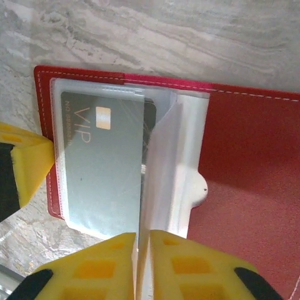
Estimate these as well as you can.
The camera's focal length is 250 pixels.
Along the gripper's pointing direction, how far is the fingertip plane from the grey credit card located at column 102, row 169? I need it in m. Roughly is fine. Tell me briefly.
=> The grey credit card located at column 102, row 169: 0.05 m.
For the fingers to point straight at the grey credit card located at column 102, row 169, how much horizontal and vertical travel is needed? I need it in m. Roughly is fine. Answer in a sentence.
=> That's 0.02 m to the left and 0.01 m up.
